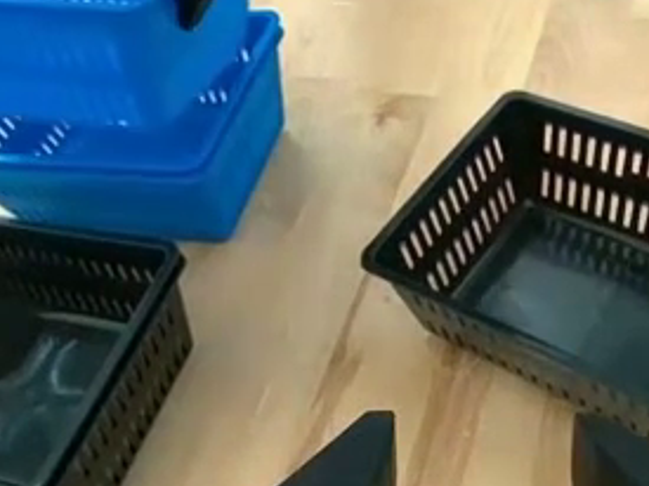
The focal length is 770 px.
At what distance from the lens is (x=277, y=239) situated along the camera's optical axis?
1.257 ft

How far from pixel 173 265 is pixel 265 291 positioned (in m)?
0.062

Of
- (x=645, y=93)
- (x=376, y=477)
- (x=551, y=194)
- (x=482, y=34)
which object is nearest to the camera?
(x=376, y=477)

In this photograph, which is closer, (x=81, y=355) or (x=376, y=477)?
(x=376, y=477)

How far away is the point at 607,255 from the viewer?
1.068 feet

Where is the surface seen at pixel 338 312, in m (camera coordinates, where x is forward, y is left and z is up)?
(0.345, -0.007, -0.032)

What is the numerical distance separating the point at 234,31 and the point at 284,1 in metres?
0.173

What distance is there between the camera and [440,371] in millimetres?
311

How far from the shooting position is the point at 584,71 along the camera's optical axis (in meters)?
0.410

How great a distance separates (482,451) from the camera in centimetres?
28.4

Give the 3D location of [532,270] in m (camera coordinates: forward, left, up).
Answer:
(0.331, -0.092, -0.012)

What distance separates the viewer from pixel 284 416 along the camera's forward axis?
31.7 centimetres

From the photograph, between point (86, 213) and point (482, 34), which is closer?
point (86, 213)

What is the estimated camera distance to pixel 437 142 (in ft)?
1.311

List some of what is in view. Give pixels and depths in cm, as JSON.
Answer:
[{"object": "top blue basket", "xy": [29, 20], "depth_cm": 29.7}]

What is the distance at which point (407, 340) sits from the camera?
0.325m

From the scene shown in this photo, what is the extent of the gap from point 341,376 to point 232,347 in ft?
0.179

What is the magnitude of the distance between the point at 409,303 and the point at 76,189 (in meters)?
0.178
